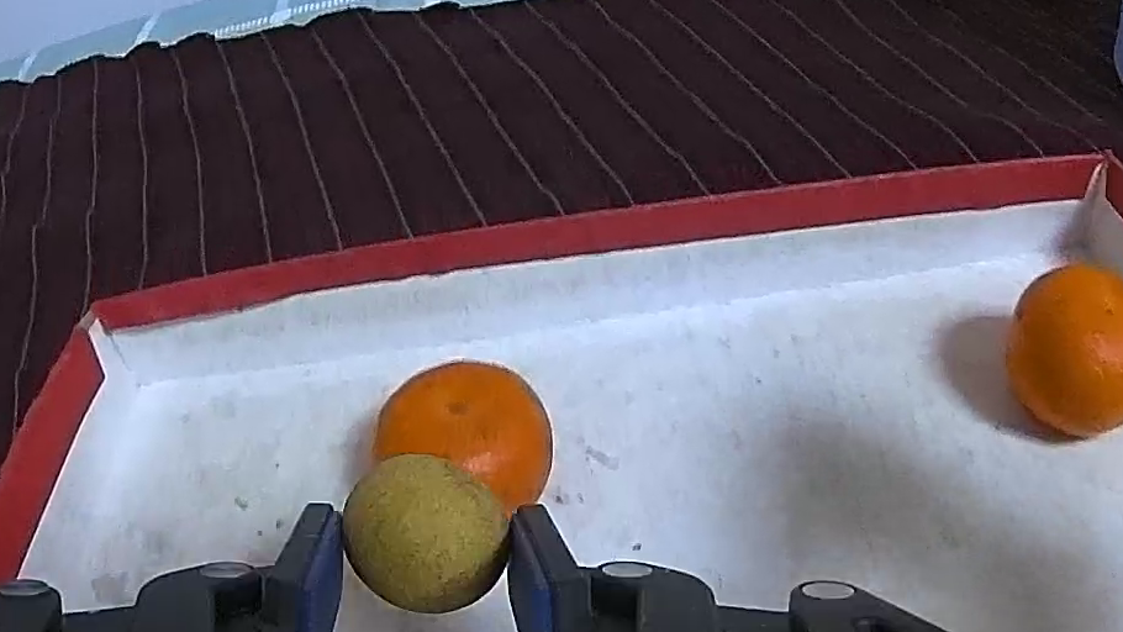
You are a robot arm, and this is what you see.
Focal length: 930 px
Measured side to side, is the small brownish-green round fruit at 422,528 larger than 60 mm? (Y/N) N
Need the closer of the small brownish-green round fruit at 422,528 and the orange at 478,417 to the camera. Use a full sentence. The nearer to the camera, of the small brownish-green round fruit at 422,528 and the orange at 478,417, is the small brownish-green round fruit.
